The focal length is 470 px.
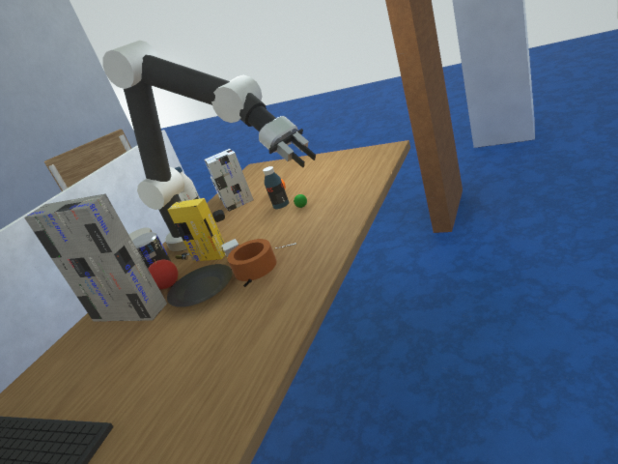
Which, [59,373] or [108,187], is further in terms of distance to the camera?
[108,187]

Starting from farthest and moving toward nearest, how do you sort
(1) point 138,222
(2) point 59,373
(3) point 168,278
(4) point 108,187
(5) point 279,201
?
1. (1) point 138,222
2. (4) point 108,187
3. (5) point 279,201
4. (3) point 168,278
5. (2) point 59,373

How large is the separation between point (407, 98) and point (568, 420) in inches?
52.22

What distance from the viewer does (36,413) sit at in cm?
90.0

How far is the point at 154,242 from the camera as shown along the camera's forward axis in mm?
1193

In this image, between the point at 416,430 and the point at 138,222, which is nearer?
the point at 416,430

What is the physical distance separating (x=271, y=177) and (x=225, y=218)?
214 mm

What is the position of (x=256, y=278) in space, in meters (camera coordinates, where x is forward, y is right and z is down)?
(1.080, -0.121, 0.108)

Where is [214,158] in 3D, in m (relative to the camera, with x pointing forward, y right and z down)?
(1.444, -0.290, -0.228)

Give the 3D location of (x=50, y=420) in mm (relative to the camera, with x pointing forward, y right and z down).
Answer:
(847, -467, 340)

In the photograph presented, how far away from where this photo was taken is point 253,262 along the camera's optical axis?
3.481 ft

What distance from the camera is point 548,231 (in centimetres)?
204.1

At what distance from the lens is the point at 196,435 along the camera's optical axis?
2.397 feet

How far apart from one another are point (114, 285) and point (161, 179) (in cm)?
34.1

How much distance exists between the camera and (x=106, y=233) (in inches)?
38.04

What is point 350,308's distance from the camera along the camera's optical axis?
199.6cm

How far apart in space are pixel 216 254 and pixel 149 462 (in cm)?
58.0

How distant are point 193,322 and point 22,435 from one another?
13.96 inches

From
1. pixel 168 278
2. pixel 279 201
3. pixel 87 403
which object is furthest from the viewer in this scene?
pixel 279 201

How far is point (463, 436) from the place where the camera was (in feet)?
4.41

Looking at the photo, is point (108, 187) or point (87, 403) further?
point (108, 187)

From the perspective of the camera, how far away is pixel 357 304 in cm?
200.8

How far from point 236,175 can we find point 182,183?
0.19 m
